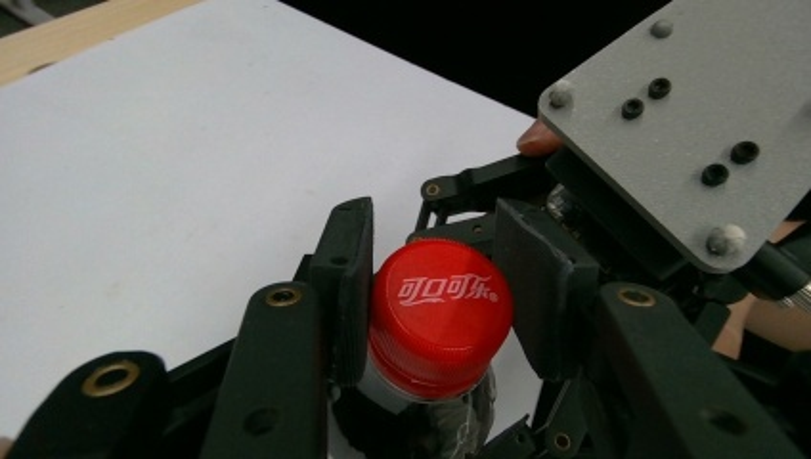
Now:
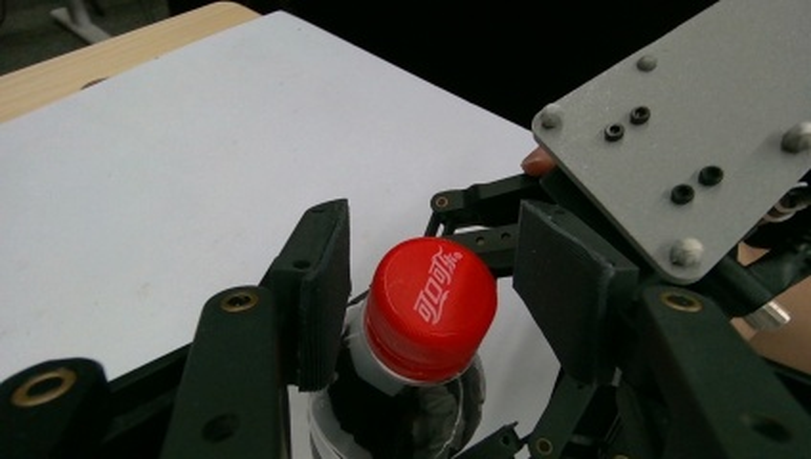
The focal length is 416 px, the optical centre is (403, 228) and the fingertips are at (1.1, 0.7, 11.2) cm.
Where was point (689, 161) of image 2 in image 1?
[718, 137]
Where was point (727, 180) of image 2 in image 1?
[763, 157]
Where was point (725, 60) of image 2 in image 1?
[754, 20]
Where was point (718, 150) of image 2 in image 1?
[750, 123]
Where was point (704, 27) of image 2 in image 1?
out of view
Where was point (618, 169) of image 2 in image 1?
[640, 149]
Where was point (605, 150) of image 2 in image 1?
[623, 128]
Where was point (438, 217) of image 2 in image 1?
[430, 205]
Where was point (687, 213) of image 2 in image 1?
[722, 195]
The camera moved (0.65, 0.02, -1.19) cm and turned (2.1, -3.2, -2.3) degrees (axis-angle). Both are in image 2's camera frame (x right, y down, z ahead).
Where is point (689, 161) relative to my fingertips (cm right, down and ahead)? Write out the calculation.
Match in image 1: (718, 137)
Lens distortion: small
Corrected for the turn = (718, 137) rotated by (-2.1, 3.2, 2.3) degrees = (757, 163)
Shift in x = 757 − 689 = 68 px
Pixels from centre = 757 − 403 = 354 px
Depth = (focal length × move right − pixels from centre × move ahead) / shift = (416 × 0.65 − 354 × (-1.19)) / 68 = (270.4 − (-421.26)) / 68 = 691.66 / 68 = 10.2 cm
Right of the camera = (x − centre x) × depth / focal length = (689 − 403) × 10.2 / 416 = 7.0 cm
Down from the camera = (y − centre y) × depth / focal length = (161 − 228) × 10.2 / 416 = -1.6 cm
From the fingertips = (right, down, depth) − fingertips = (7.0, -1.6, 10.2) − (1.1, 0.7, 11.2) = (5.9, -2.3, -1.0) cm
Between the fingers? no
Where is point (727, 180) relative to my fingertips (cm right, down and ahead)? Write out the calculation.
Match in image 1: (763, 157)
Lens distortion: small
Corrected for the turn = (763, 157) rotated by (-2.1, 3.2, 2.3) degrees = (806, 185)
Shift in x = 806 − 727 = 79 px
Pixels from centre = 806 − 403 = 403 px
Depth = (focal length × move right − pixels from centre × move ahead) / shift = (416 × 0.65 − 403 × (-1.19)) / 79 = (270.4 − (-479.57)) / 79 = 749.97 / 79 = 9.5 cm
Right of the camera = (x − centre x) × depth / focal length = (727 − 403) × 9.5 / 416 = 7.4 cm
Down from the camera = (y − centre y) × depth / focal length = (180 − 228) × 9.5 / 416 = -1.1 cm
From the fingertips = (right, down, depth) − fingertips = (7.4, -1.1, 9.5) − (1.1, 0.7, 11.2) = (6.3, -1.8, -1.7) cm
Between the fingers? no
